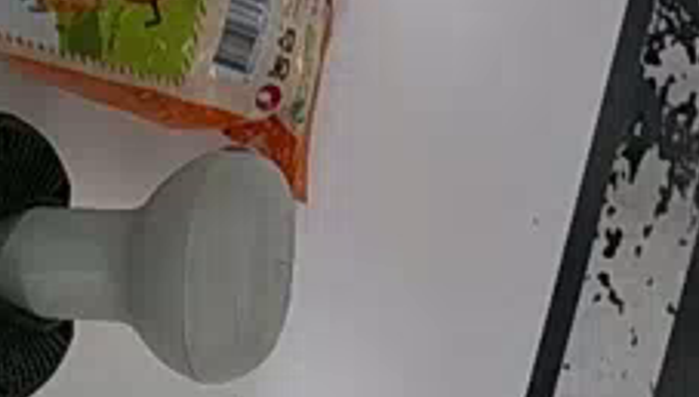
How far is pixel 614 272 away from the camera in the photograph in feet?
5.597

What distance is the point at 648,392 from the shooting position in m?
1.833

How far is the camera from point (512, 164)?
44.0cm

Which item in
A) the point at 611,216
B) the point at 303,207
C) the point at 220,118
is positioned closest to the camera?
the point at 220,118

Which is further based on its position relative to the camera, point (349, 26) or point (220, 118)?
point (349, 26)

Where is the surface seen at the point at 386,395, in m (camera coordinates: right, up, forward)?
(0.022, -0.120, 0.402)

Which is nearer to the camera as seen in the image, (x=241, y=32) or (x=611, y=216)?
(x=241, y=32)

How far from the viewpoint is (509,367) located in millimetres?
456

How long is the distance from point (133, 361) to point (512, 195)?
0.846ft

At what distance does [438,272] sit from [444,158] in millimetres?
69

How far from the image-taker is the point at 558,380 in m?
1.636

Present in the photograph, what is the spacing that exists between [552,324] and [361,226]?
1338mm

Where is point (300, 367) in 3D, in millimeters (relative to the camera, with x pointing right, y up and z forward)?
(-28, -95, 368)

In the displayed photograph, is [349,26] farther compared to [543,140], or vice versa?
[543,140]

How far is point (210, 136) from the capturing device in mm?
331

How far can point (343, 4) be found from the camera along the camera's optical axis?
366 millimetres

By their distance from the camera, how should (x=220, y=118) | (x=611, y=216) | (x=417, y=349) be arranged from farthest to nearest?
(x=611, y=216) → (x=417, y=349) → (x=220, y=118)

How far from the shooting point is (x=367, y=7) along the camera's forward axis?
0.374m

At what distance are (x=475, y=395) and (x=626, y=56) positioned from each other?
1405 millimetres

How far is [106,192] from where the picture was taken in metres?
0.303

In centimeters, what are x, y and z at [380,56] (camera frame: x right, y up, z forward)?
(1.5, 7.7, 38.1)

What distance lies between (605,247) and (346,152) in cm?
144.8

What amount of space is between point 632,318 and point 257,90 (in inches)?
67.33
